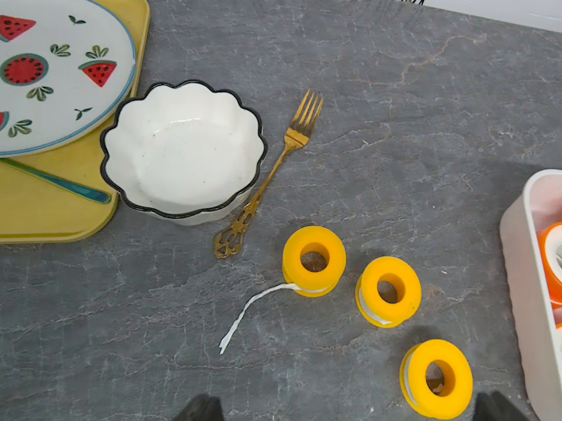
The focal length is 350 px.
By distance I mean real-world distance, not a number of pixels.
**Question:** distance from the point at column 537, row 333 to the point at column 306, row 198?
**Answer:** approx. 24.9 centimetres

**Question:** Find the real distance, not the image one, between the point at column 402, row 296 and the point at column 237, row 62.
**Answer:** approx. 32.5 centimetres

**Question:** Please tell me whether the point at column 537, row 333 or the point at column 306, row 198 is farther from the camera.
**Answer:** the point at column 306, row 198

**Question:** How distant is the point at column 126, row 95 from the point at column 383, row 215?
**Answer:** approx. 29.1 centimetres

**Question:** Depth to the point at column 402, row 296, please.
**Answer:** approx. 31.0 centimetres

